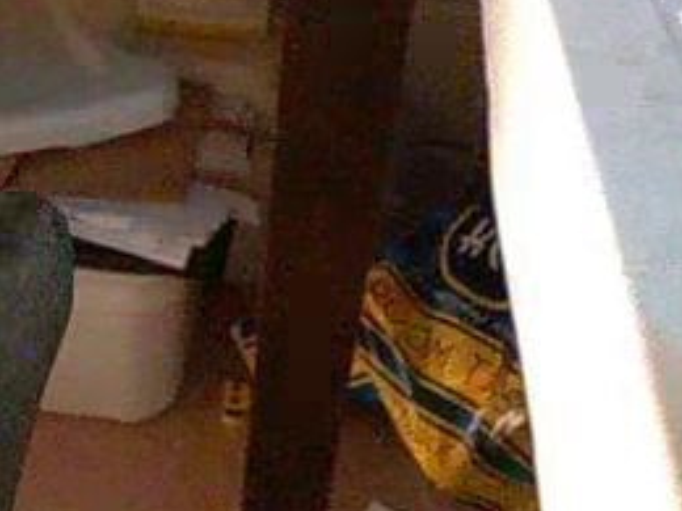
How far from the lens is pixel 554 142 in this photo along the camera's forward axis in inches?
7.33

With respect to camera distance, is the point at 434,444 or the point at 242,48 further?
the point at 242,48

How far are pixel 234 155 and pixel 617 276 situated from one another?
30.38 inches

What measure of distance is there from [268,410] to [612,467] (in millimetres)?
554

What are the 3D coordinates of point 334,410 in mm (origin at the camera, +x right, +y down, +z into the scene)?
(-2, 97, 672)

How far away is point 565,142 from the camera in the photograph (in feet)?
0.59

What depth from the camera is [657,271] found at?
5.80 inches

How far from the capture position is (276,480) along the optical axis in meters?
0.72

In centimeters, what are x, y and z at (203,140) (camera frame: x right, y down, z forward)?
(-11.7, -10.1, 91.2)

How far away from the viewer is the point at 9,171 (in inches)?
33.55

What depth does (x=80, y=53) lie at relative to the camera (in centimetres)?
91.5

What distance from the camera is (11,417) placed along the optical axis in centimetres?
9.0

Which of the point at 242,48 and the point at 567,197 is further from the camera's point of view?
the point at 242,48

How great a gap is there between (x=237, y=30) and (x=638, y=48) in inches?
30.49

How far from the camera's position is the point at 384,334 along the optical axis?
0.87m

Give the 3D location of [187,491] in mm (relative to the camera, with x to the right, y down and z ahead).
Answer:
(-131, 205, 930)

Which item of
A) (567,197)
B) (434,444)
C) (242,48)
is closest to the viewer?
(567,197)

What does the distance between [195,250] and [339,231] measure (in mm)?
300

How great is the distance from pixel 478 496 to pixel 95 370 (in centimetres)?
34.6

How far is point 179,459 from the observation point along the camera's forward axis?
0.95 m

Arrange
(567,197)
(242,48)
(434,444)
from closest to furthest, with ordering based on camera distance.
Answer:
(567,197)
(434,444)
(242,48)

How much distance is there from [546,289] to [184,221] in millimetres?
692
